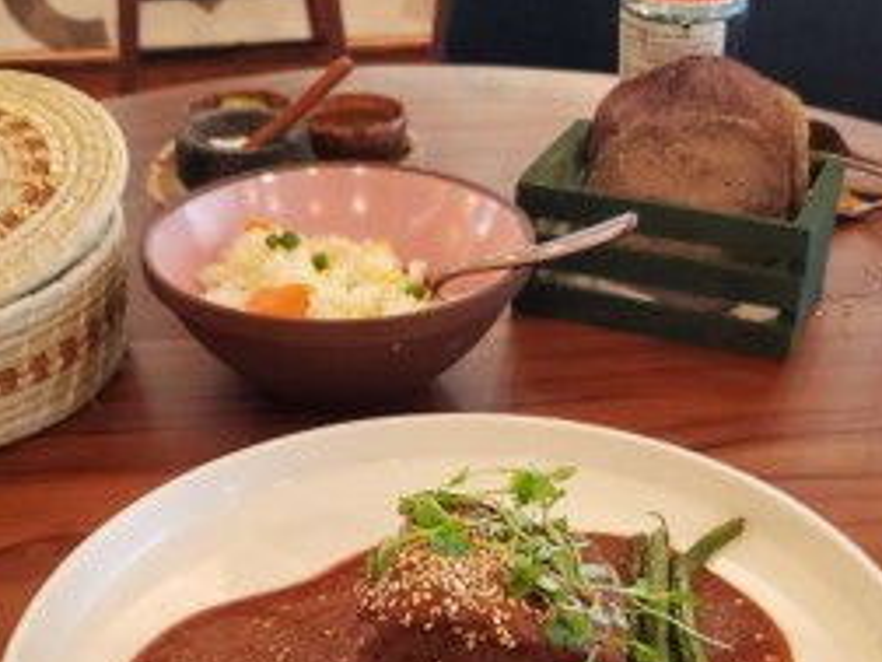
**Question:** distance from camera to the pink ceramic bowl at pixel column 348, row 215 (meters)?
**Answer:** 0.871

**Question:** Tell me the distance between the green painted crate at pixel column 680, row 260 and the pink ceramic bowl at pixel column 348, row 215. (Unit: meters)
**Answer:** 0.137

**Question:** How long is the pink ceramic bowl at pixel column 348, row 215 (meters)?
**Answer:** 0.146

